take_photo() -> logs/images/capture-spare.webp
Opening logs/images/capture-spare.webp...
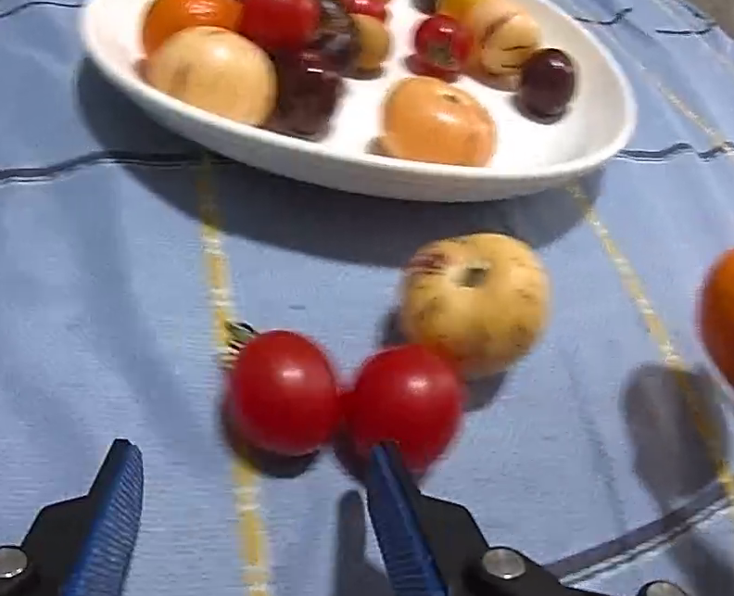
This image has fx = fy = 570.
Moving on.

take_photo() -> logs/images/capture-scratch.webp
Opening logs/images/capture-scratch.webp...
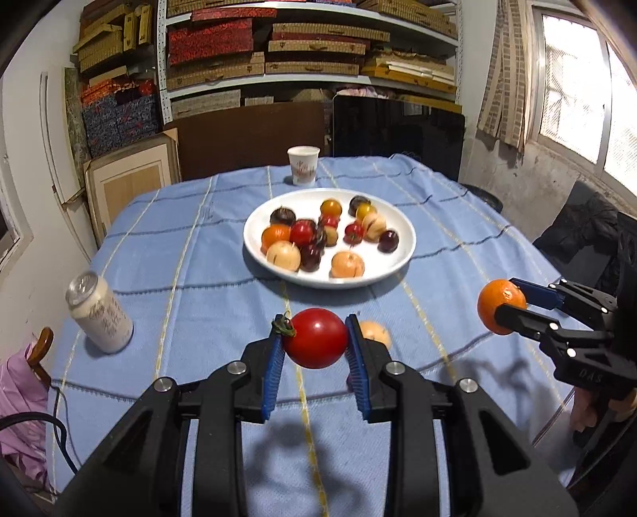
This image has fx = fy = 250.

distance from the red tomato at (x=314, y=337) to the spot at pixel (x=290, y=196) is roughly 378 mm
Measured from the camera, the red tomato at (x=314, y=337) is 99 mm away.
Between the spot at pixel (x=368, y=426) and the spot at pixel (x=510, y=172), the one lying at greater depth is the spot at pixel (x=510, y=172).
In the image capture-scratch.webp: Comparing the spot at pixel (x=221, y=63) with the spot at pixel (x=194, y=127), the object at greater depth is the spot at pixel (x=194, y=127).
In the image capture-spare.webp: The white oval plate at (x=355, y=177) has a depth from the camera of 168 mm.
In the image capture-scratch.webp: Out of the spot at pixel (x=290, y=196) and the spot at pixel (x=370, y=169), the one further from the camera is the spot at pixel (x=370, y=169).
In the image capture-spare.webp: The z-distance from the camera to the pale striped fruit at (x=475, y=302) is 142 mm.
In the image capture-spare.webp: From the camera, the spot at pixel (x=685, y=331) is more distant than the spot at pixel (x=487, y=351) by 58 mm.
